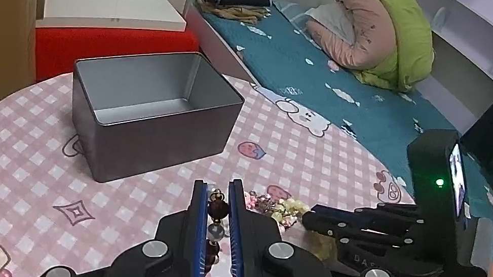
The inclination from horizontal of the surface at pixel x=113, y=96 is 89 degrees.
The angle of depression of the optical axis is 38 degrees.
